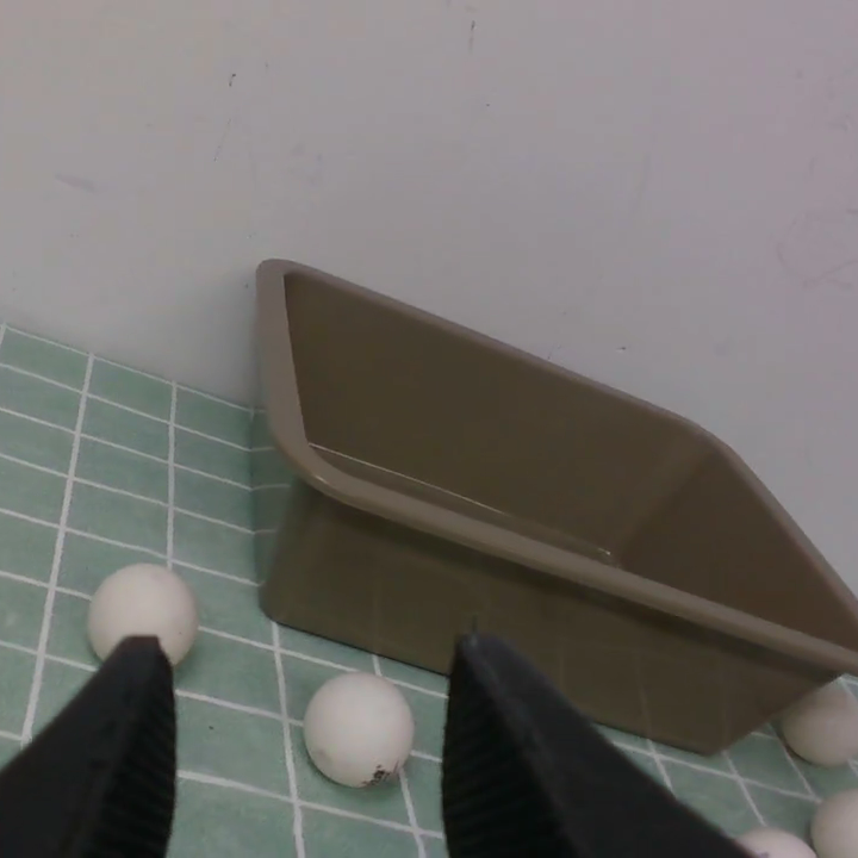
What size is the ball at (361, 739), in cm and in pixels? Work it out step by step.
True span ≈ 3.9 cm
Edges: (340, 675), (376, 783)
Span in the image = √((376 - 340)² + (783 - 675)²) = 114 px
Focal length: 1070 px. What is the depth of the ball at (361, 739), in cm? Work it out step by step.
Depth = focal length · true span / span in the image = 1070 · 3.9 / 114 = 36.6 cm
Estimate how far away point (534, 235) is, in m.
0.589
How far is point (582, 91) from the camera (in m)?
0.548
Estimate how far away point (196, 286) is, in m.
0.588
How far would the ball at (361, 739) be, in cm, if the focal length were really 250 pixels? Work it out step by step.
Depth = focal length · true span / span in the image = 250 · 3.9 / 114 = 8.6 cm
